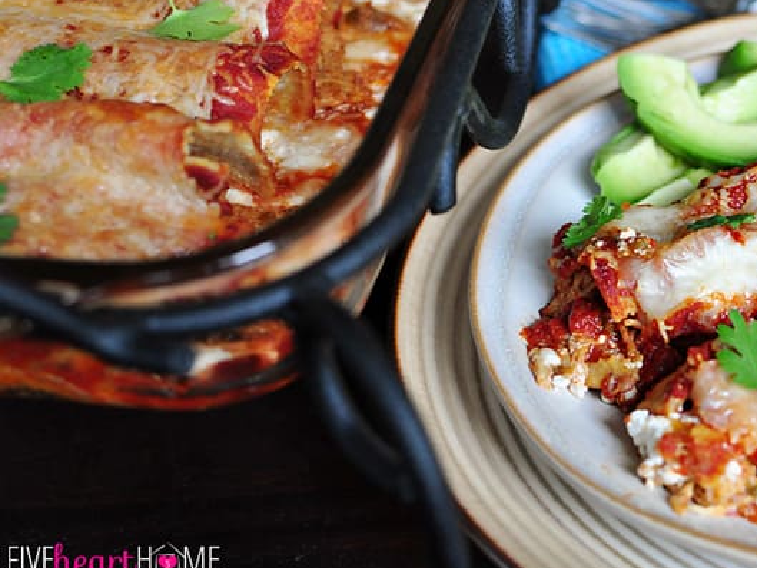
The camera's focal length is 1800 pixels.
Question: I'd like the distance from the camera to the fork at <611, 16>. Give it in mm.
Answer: ~656 mm.

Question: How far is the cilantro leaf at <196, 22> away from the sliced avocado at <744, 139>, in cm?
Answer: ~17.1 cm.

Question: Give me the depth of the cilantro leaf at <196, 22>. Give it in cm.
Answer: ~52.5 cm.

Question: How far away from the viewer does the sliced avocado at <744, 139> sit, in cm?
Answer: ~55.9 cm.

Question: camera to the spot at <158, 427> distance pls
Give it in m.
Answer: ~0.519 m.

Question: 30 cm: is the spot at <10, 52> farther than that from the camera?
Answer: Yes.

